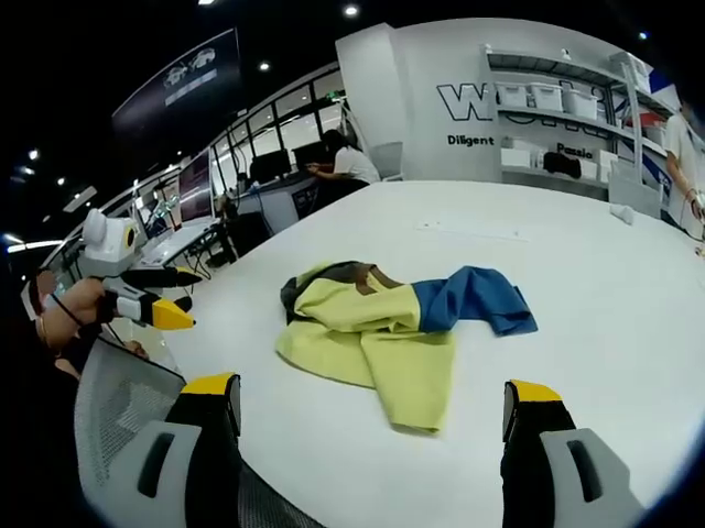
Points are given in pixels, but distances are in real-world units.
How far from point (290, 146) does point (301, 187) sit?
7.203 feet

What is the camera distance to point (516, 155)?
147.5 centimetres

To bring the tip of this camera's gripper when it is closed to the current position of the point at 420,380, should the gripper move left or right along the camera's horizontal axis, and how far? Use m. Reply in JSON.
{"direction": "right", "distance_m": 0.047}

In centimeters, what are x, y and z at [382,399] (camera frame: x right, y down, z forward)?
(1.8, 12.7, 21.3)

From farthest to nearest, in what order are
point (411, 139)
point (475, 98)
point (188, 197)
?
point (411, 139) → point (475, 98) → point (188, 197)

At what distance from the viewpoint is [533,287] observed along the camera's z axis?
303 mm

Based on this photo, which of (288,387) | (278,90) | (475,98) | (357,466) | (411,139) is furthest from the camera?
(278,90)

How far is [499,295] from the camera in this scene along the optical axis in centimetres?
29.3

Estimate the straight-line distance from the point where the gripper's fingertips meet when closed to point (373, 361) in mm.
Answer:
135

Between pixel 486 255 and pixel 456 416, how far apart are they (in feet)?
1.043

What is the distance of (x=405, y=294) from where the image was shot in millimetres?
287

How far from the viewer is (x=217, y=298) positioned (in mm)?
462

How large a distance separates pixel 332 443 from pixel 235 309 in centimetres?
33.6

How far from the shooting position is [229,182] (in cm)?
477.2

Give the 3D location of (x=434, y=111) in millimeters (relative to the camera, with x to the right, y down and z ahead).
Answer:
(782, -1849, 2061)

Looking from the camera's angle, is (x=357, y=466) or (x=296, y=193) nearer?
(x=357, y=466)

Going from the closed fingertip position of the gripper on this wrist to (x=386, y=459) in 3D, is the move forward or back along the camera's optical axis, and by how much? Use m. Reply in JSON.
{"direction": "forward", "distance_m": 0.033}

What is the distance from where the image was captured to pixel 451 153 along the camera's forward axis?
225.7cm

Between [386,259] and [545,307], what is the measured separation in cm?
31.0

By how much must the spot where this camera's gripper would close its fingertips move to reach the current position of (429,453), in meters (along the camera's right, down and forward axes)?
(0.046, 0.104, 0.029)

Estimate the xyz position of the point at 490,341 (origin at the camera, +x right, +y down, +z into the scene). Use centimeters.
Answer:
(15.3, 8.1, 24.7)

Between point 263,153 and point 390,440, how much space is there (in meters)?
5.063

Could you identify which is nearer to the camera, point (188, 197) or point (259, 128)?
point (188, 197)

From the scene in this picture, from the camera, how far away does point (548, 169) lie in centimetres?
136.9

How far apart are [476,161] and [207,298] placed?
2.686 m

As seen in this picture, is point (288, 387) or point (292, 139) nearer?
point (288, 387)

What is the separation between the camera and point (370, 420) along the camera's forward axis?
0.199 metres
